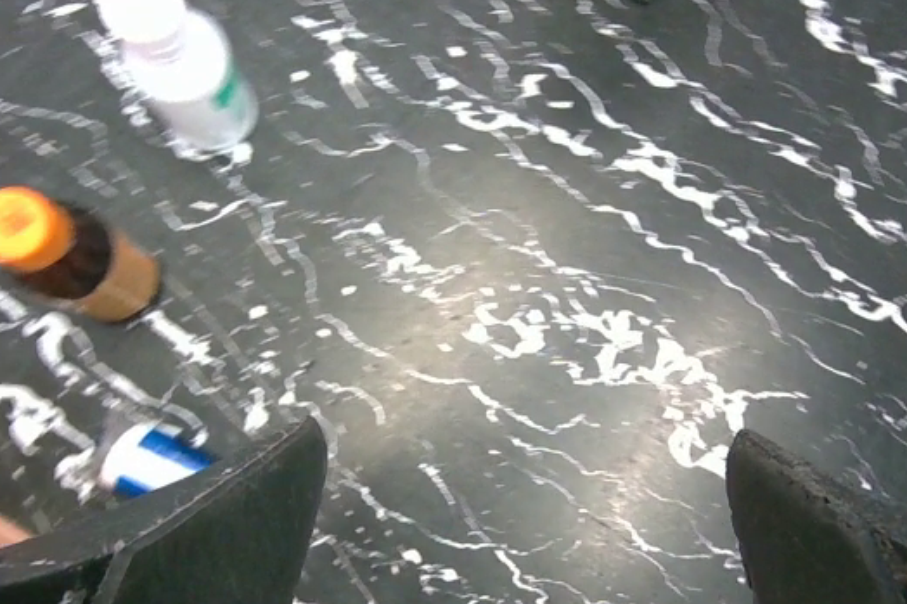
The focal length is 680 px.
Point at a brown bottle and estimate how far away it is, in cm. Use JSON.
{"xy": [54, 246], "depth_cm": 26.4}
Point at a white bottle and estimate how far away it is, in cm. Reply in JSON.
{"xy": [179, 59], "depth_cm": 29.3}
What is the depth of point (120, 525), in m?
0.09
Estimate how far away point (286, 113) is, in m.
0.38
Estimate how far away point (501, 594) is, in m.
0.36
